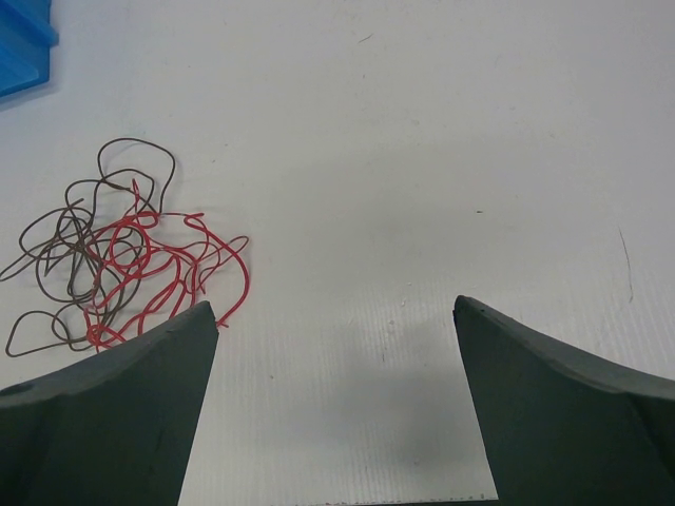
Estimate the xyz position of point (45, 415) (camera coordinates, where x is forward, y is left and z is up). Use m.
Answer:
(0.063, 0.045, -0.024)

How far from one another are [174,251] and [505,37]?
0.308 metres

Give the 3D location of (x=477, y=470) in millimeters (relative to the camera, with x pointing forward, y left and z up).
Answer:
(250, -85, -130)

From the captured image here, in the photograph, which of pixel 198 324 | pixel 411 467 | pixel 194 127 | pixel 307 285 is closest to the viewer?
pixel 198 324

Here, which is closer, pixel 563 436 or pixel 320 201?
pixel 563 436

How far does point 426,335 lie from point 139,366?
21.1 centimetres

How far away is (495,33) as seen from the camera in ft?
1.043

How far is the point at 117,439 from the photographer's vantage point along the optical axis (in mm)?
83

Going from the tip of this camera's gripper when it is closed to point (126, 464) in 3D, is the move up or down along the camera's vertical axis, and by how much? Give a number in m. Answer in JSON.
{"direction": "down", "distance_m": 0.026}

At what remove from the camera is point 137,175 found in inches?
13.84

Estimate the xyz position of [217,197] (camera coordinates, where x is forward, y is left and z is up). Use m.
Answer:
(0.331, 0.097, 0.049)

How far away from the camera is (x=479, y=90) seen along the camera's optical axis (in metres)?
0.309

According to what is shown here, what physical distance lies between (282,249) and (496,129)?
18.1 centimetres

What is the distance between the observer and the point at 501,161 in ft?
0.959

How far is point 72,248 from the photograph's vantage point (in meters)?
0.345

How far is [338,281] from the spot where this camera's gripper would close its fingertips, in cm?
14.5

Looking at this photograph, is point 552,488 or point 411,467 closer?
point 552,488

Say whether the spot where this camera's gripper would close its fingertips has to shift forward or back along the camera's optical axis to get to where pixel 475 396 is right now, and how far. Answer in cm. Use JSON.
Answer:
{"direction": "back", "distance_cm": 1.9}

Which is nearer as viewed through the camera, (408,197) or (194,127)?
(408,197)

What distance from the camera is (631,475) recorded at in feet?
0.207

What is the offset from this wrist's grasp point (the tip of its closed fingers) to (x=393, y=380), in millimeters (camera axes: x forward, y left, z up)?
(122, -38, -63)

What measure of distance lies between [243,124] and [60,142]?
0.181 meters

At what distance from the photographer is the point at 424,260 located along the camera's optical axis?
0.286 metres

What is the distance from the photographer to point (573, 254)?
0.268m

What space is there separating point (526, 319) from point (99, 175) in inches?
14.31

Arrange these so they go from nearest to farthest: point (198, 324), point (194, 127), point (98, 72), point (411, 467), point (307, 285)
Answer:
1. point (198, 324)
2. point (411, 467)
3. point (307, 285)
4. point (194, 127)
5. point (98, 72)

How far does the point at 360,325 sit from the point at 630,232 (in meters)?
0.186
